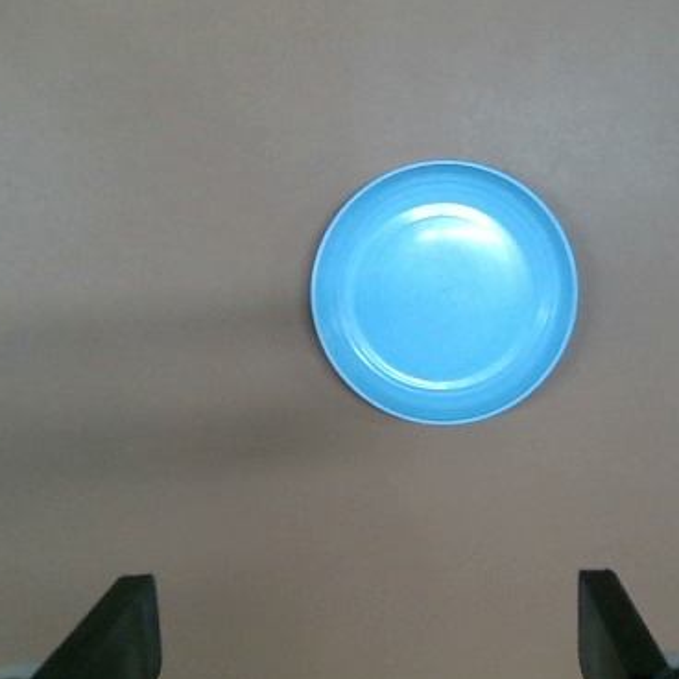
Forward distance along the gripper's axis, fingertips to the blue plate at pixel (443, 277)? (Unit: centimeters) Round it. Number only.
39
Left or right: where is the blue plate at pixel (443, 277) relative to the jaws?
right
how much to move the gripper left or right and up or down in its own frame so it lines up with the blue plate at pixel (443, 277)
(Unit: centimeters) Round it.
3 to the right / 5 up
